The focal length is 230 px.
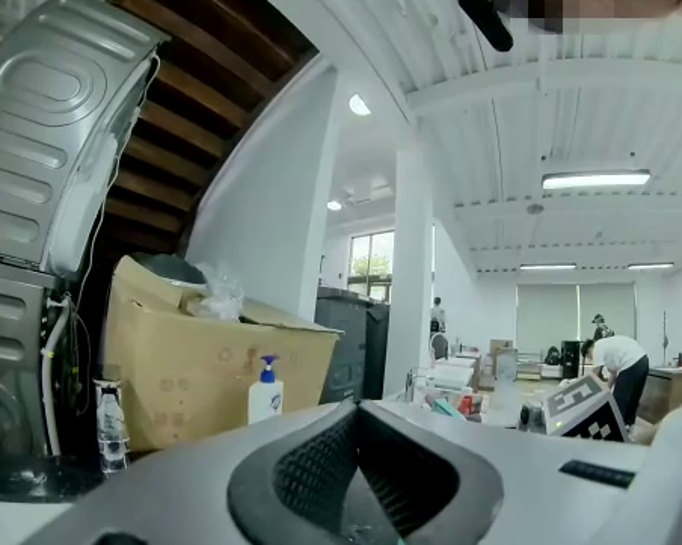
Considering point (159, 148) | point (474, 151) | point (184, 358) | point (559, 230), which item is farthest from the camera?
point (559, 230)

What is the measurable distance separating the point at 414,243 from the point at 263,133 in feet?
4.721

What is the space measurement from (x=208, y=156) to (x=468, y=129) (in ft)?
7.365

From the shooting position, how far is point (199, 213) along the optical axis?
2099 millimetres

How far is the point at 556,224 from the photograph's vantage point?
9.451ft

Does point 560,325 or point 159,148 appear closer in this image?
point 159,148

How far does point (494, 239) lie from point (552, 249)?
1336 mm

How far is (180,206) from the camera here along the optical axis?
1.700m

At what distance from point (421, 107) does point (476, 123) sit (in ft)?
2.087

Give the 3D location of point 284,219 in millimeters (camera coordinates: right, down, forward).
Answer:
(-276, -260, 1094)

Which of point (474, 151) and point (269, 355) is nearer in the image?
point (269, 355)

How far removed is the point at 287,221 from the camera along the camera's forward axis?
1.077 m

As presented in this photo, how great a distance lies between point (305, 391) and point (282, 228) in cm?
76.1

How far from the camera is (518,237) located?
144.94 inches

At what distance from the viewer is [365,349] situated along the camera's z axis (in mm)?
1589

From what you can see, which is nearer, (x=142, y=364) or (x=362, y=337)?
(x=142, y=364)

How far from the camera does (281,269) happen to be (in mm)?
1011

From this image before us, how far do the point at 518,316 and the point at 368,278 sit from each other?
3585 millimetres

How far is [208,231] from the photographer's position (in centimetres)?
177.7

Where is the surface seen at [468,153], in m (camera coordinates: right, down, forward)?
(1.339, -1.300, 2.114)

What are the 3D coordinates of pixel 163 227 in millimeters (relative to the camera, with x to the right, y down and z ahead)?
(-1585, -432, 1762)

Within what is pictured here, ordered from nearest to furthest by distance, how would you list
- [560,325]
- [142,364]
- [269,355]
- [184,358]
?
[142,364] < [184,358] < [269,355] < [560,325]

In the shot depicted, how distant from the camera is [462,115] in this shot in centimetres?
167.6
